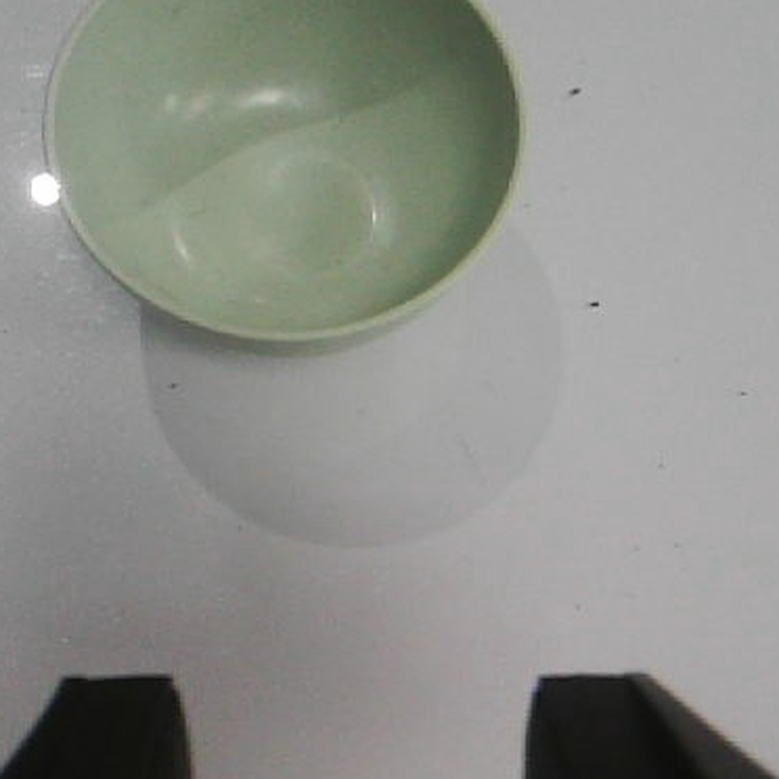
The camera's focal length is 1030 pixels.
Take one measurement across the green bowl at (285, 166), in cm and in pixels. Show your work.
Physical span ≈ 13.1 cm
Edges: (53, 169), (514, 169)
Span in pixels = 514 − 53 = 461 px
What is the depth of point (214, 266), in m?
0.342
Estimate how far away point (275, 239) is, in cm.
34.6
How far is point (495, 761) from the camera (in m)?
0.300
